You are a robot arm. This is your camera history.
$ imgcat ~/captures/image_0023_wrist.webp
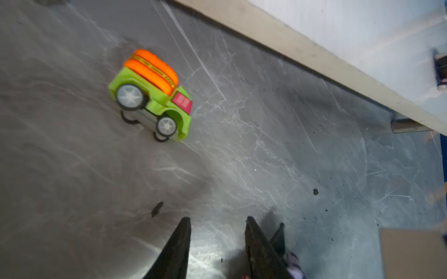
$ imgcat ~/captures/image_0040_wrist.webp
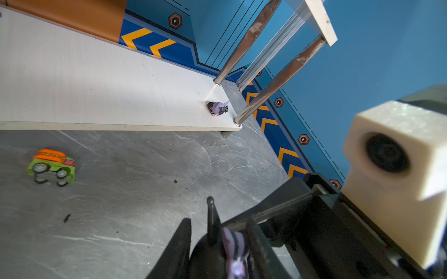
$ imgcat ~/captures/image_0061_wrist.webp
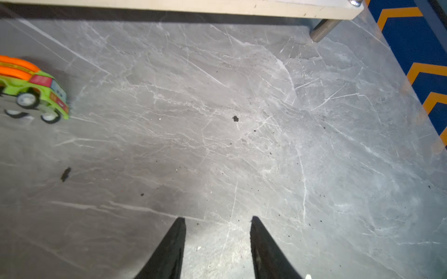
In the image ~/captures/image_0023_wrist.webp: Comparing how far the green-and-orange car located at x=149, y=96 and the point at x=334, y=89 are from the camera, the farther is the point at x=334, y=89.
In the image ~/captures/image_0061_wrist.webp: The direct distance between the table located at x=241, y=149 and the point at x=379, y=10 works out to 24.6 in.
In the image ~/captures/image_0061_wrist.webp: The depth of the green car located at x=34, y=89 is 4.5 in.
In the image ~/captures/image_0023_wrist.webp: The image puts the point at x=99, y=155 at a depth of 3.8 in.
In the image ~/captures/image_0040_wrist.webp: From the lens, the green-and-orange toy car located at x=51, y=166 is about 8.2 in away.
